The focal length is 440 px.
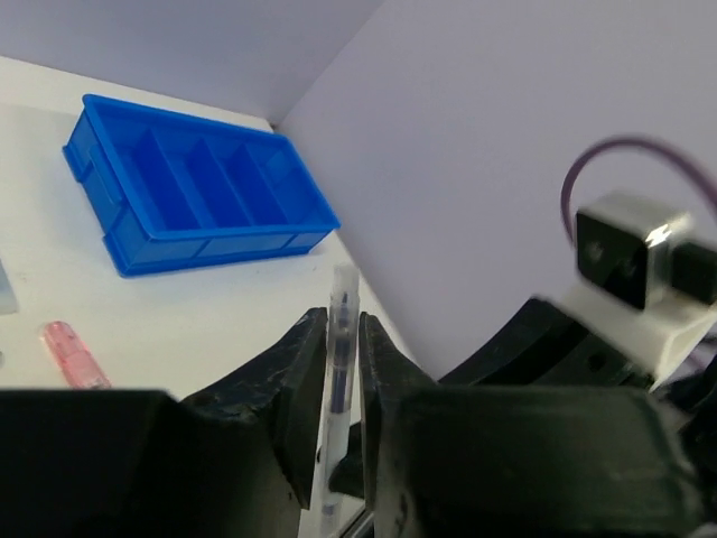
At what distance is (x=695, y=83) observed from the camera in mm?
587

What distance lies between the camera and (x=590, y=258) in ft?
0.642

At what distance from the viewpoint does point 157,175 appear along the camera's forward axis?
56.2 centimetres

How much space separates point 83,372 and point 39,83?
40.3 centimetres

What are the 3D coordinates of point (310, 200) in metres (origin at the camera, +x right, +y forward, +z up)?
(-0.080, 0.739, 0.122)

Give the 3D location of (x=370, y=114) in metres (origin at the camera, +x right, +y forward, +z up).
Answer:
(0.023, 0.850, 0.306)

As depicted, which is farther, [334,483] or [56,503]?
[334,483]

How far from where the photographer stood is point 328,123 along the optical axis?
90.3cm

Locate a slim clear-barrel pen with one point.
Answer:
[341,319]

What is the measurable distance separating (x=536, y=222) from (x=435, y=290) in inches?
8.44

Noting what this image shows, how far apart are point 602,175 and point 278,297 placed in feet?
1.701

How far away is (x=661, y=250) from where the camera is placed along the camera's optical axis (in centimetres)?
17.2

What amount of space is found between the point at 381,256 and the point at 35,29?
61.7cm

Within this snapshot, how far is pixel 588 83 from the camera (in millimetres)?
653

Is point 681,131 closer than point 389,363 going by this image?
No

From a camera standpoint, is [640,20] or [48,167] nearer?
[48,167]

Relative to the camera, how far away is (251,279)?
2.067 feet

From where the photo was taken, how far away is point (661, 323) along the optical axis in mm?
178
